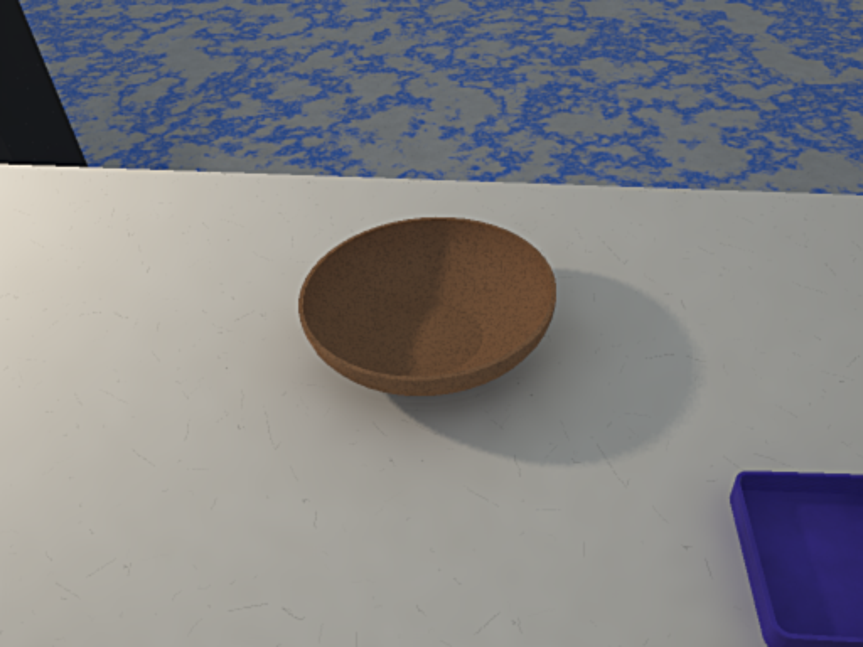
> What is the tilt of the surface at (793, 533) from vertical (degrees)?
90°
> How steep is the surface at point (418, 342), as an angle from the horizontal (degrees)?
0°
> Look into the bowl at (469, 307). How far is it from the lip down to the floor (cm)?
5 centimetres
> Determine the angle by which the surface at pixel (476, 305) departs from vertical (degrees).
68°
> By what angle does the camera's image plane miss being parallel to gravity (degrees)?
41°
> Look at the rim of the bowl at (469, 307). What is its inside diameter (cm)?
20 centimetres
